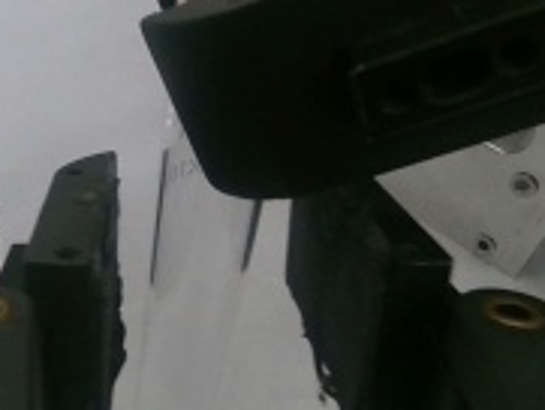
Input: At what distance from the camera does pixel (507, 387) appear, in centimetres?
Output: 6.8 centimetres
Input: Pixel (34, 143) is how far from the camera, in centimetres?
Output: 26.5 centimetres
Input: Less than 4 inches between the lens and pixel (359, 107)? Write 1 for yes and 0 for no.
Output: 1
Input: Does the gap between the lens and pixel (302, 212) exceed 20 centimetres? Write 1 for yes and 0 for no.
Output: 0
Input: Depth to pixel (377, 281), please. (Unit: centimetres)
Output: 8.3 centimetres
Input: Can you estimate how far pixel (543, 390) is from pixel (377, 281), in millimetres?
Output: 21 millimetres
